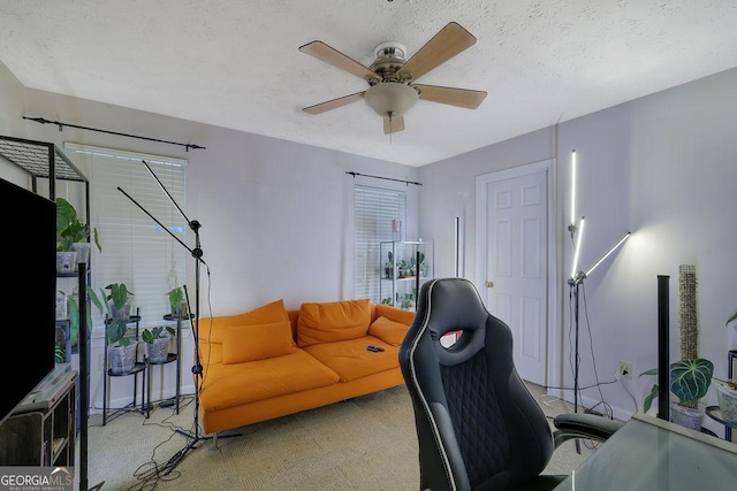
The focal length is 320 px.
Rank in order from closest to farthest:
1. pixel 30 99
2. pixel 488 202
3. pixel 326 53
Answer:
1. pixel 326 53
2. pixel 30 99
3. pixel 488 202

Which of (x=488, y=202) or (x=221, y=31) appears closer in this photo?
(x=221, y=31)

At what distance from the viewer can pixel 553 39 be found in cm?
181

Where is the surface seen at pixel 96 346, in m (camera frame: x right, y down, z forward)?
(-2.19, 0.82, 2.59)

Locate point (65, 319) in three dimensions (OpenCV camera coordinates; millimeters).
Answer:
(-1931, 469, 2047)

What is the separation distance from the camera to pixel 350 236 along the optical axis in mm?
3961

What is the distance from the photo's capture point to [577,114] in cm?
282

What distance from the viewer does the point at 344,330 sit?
3.38 metres

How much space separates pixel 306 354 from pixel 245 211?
5.03 ft

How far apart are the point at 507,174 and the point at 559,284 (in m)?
1.25

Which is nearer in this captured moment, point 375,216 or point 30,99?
point 30,99

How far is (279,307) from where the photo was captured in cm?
317

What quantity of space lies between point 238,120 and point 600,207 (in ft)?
10.8

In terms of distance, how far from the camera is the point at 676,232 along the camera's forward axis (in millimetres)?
2330

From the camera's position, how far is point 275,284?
11.2ft

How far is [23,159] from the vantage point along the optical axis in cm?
207

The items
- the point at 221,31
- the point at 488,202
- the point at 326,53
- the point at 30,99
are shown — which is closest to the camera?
the point at 326,53

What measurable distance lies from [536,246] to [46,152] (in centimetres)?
396

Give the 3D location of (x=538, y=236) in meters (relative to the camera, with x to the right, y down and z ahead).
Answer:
(1.69, -0.09, 3.20)

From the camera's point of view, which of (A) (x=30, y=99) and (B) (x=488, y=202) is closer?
(A) (x=30, y=99)

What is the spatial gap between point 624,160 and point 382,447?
2894 mm

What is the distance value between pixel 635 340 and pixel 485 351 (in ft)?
6.49

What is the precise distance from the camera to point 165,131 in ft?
9.43
